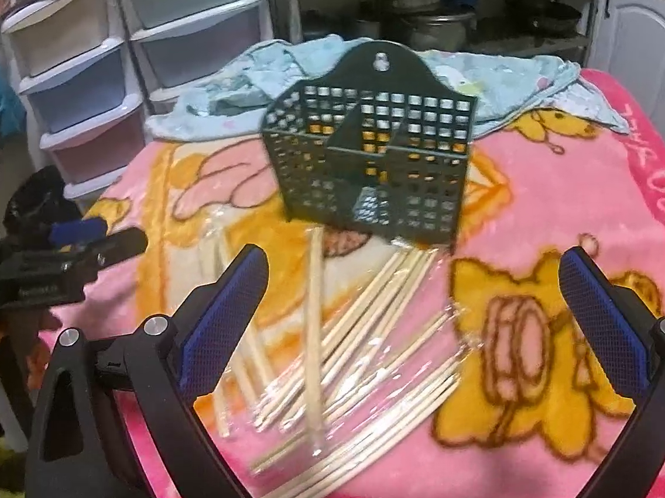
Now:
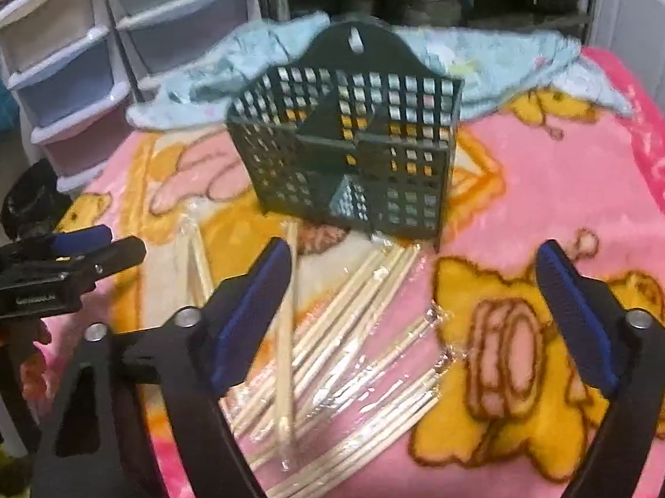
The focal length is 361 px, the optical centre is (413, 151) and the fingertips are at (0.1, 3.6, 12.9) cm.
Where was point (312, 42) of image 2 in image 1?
[339, 61]
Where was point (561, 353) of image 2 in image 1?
[568, 344]
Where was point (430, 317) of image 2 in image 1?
[448, 312]
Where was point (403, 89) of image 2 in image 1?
[422, 106]
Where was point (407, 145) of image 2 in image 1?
[429, 157]
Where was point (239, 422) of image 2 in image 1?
[269, 412]
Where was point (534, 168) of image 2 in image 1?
[538, 180]
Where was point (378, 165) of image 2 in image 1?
[402, 174]
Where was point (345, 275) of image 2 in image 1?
[368, 275]
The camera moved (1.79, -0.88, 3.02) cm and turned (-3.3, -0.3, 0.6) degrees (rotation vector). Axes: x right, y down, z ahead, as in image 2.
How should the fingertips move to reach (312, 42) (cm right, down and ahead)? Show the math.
Same point in image 1: (339, 61)
Lens distortion: too large to triangulate
Depth by eye ≈ 28.2 cm
Right of the camera ≈ -8.4 cm
Down from the camera ≈ -9.0 cm
From the fingertips = (right, down, depth) - fingertips = (-8.4, -9.0, 28.2) - (0.1, 3.6, 12.9) = (-8.5, -12.6, 15.3) cm
Would closing now pinch that exact spot? no
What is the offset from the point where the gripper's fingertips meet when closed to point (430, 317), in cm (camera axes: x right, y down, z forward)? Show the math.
Same point in image 1: (448, 312)
Lens distortion: small
With the camera's turn undone = (448, 312) rotated by (3.3, 0.3, -0.6) degrees = (451, 287)
Disparity in y = 287 - 317 = -30 px
Pixels from centre = 287 - 151 = 136 px
Depth = (focal length × move down - pixels from centre × move ahead) / disparity = (361 × (-0.88) - 136 × 3.02) / (-30) = (-317.68 - 410.72) / (-30) = -728.4 / (-30) = 24.3 cm
Right of the camera ≈ 1.2 cm
Down from the camera ≈ 12.2 cm
From the fingertips = (right, down, depth) - fingertips = (1.2, 12.2, 24.3) - (0.1, 3.6, 12.9) = (1.1, 8.6, 11.4) cm
Would closing now pinch that exact spot? no
